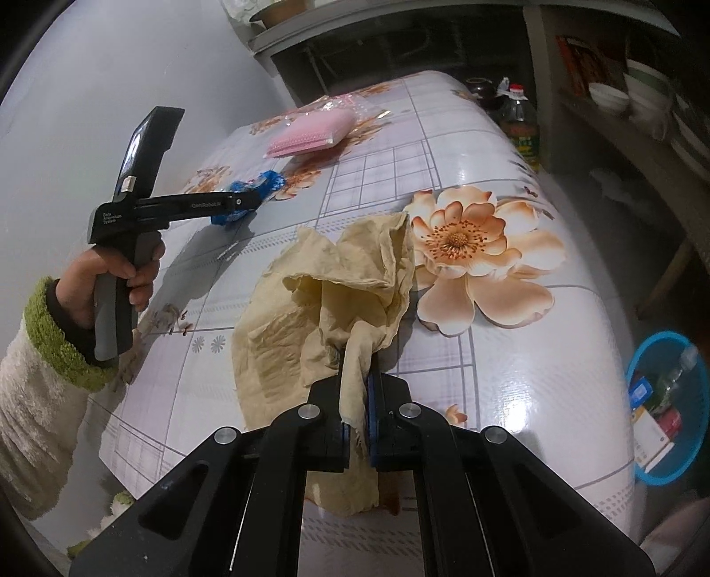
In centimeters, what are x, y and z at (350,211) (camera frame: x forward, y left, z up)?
(19.4, 0.7, 6.0)

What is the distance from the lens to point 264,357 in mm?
109

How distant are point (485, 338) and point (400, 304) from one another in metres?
0.04

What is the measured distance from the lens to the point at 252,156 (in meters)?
0.38

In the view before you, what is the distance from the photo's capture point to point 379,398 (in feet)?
0.27

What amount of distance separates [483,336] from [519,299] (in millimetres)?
25

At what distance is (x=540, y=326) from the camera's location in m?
0.10

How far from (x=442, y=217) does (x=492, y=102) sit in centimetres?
95.2

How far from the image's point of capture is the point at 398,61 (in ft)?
3.16

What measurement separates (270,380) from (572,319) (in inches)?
5.32

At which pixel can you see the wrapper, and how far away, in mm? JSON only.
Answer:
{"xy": [269, 181], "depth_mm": 265}

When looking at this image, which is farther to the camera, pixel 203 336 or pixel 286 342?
pixel 203 336

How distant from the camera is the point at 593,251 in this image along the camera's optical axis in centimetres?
55.8

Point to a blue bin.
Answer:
(666, 471)

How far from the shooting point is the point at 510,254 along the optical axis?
0.12 meters

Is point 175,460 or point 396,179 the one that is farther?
point 396,179

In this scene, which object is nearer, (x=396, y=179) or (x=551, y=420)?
(x=551, y=420)

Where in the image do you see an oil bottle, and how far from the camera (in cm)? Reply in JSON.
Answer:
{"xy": [522, 124], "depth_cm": 64.5}

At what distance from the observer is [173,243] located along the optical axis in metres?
0.30

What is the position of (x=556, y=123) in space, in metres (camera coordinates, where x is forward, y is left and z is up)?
(0.583, -0.625, 0.544)
